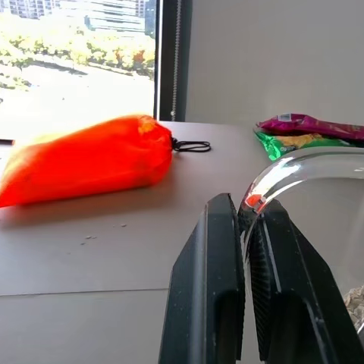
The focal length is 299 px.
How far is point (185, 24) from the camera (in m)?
0.62
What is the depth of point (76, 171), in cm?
26.3
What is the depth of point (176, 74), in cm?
67.2
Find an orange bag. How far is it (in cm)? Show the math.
Location: (82, 159)
Edge pixels: (3, 171), (171, 144)
Span in the image = sqrt((171 - 3)^2 + (171 - 144)^2) = 170 px
True span: about 16.3 cm
Distance from the camera = focal length * true span / span in the image = 299 * 16.3 / 170 = 28.7 cm
